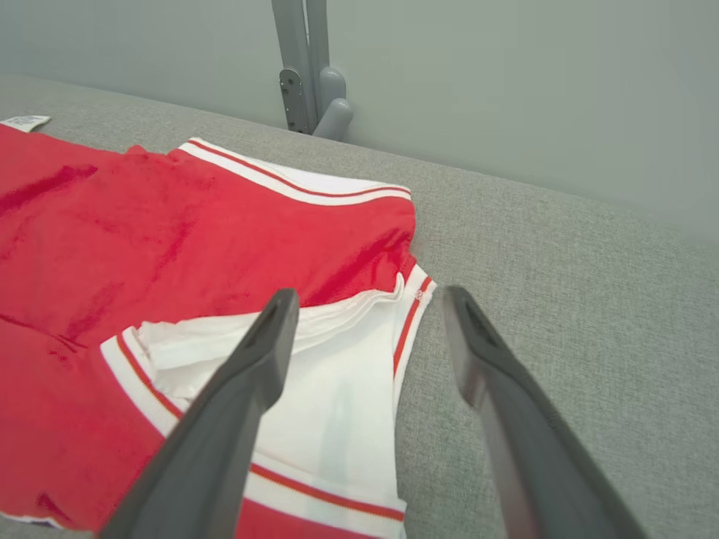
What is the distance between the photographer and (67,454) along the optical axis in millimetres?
159

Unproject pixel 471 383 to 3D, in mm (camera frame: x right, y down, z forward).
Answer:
(25, 26, 84)

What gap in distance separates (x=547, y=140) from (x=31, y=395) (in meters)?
0.596

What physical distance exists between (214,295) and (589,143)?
1.726ft

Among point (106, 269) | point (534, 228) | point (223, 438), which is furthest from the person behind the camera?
point (534, 228)

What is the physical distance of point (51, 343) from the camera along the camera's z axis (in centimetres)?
18.6

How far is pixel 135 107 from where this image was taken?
321 millimetres

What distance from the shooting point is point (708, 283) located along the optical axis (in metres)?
0.251

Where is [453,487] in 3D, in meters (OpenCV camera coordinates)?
(0.044, 0.102, 0.173)

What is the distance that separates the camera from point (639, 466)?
0.183m

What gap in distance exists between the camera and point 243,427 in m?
0.070

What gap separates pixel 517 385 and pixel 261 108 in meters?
0.658

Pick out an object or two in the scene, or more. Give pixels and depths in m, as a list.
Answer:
- grey metal post [302, 67]: 0.544 m

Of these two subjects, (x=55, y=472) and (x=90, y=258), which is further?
(x=90, y=258)

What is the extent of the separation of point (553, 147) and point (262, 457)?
546 mm

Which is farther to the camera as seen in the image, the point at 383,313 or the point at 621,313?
the point at 621,313

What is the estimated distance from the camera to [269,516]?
153 mm

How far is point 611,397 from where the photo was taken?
199 mm
